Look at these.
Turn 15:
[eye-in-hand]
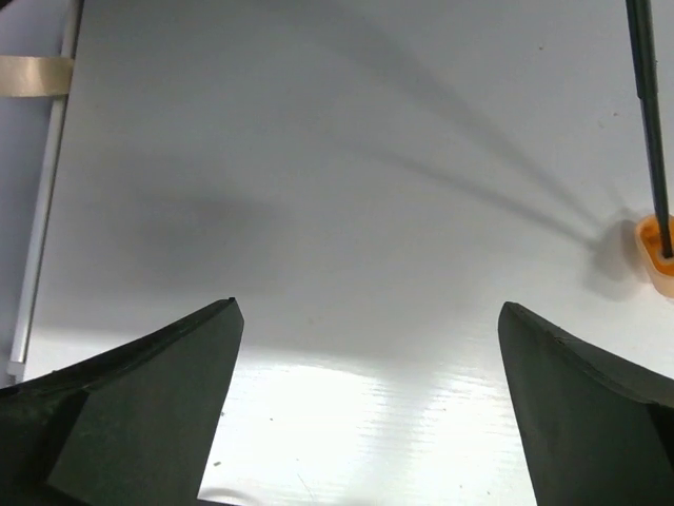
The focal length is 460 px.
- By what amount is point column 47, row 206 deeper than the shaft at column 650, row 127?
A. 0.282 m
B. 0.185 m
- B
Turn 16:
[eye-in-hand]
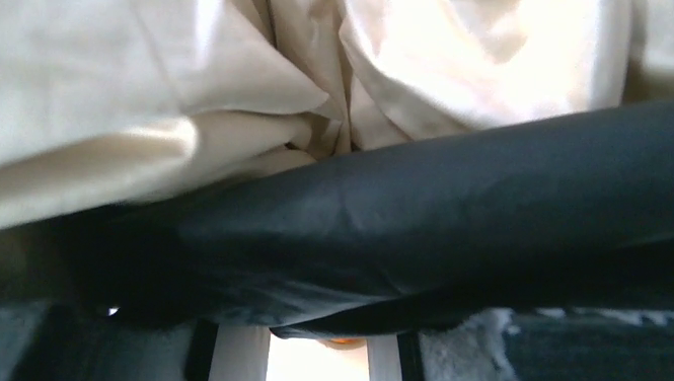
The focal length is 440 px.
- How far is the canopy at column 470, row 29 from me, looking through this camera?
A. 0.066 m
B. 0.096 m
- B
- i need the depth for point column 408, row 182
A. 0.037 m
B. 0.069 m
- B
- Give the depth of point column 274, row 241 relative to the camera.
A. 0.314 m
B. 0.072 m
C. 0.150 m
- B
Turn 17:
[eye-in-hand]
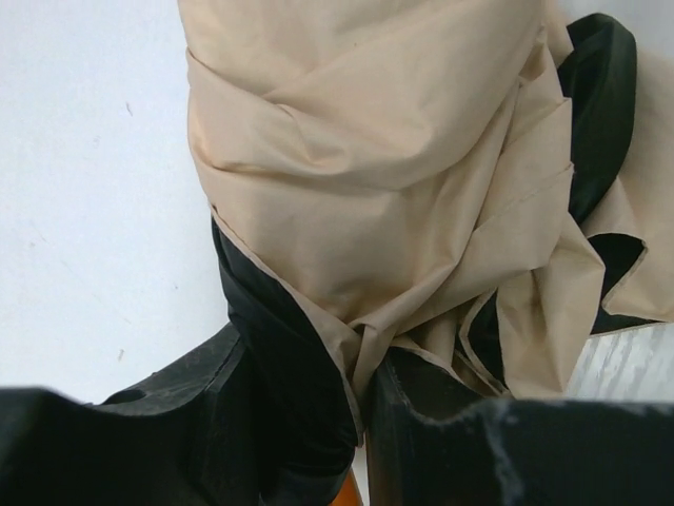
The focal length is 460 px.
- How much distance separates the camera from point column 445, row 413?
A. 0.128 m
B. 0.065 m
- B
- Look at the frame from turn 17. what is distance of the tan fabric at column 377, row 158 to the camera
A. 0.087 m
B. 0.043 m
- A
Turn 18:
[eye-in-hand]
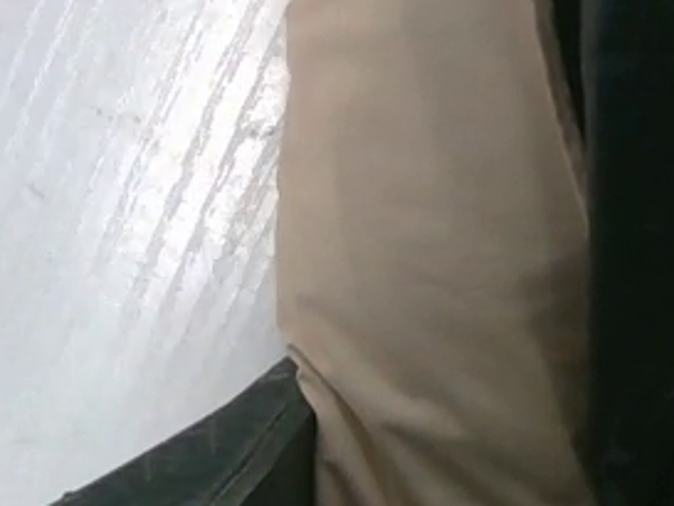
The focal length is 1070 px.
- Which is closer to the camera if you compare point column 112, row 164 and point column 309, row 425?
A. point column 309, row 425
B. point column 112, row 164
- A
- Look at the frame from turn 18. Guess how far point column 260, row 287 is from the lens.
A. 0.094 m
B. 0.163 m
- B
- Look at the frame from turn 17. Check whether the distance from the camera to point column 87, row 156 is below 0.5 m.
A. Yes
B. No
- A
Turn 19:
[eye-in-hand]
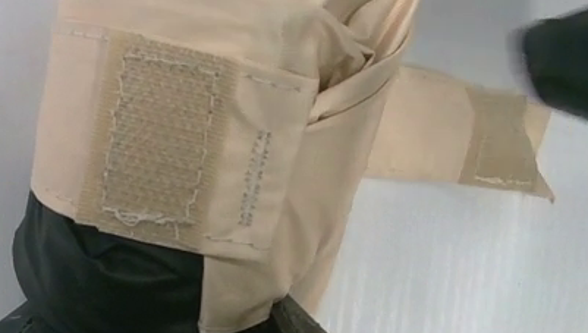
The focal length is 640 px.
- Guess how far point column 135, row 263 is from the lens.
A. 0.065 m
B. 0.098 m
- B
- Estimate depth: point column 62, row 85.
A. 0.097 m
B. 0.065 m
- A
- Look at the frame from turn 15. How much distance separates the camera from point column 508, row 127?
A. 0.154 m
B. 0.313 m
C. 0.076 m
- B
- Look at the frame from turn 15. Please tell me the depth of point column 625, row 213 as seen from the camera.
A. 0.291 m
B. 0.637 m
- A
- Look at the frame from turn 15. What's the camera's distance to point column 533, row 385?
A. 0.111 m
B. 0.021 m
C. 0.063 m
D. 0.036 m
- A
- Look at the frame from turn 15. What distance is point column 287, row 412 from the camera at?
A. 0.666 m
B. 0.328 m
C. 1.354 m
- B
